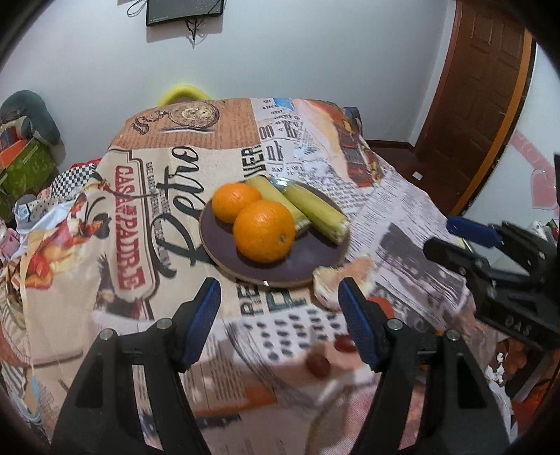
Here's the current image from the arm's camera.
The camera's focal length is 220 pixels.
How far away from the viewer does pixel x=300, y=92 sit in cm? Tell me briefly. -> That's 120.4cm.
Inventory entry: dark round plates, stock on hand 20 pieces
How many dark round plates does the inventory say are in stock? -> The inventory lists 20 pieces in stock.
Is the dark round plate seen at x=315, y=259 farther from the camera than pixel x=356, y=164? -> no
Roughly how far is the dark round plate seen at x=315, y=259 from the spot seen at x=403, y=217 in the actual scene in cm? Tell me briefly. -> I'd say 19.1cm.
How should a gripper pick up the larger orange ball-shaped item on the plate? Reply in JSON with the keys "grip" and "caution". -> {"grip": "Close the fingers gently around opposite sides of it", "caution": "Avoid squeezing hard or knocking the items beside it"}
So which is further, pixel x=434, y=198 or pixel x=267, y=273? Tell me briefly. -> Pixel x=434, y=198 is farther.
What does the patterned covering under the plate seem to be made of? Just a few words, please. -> Printed woven fabric
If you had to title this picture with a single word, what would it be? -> Reaching
